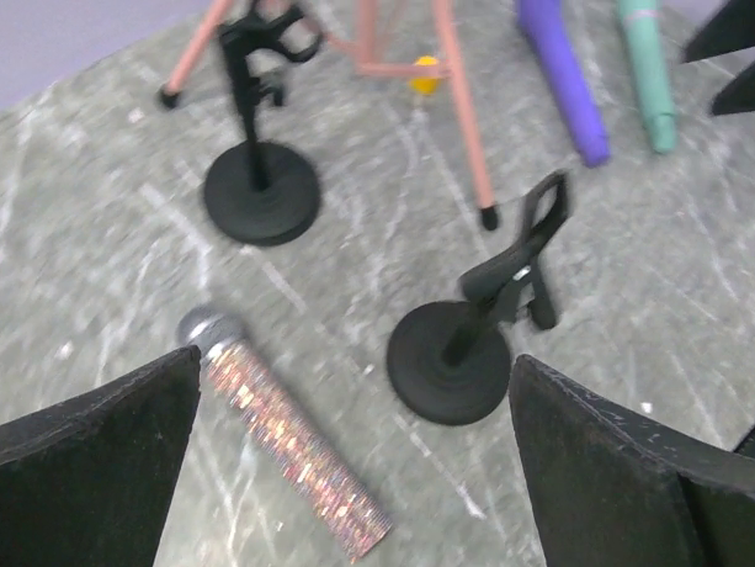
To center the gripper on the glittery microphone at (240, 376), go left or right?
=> left
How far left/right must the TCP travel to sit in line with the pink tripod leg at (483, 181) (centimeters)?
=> right: 10.1cm
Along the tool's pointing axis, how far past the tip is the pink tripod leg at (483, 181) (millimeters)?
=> 309mm
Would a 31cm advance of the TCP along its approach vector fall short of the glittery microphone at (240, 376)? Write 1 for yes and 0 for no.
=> 0
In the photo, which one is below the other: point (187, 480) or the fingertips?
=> point (187, 480)
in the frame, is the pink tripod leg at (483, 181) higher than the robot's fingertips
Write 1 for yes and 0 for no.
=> 1
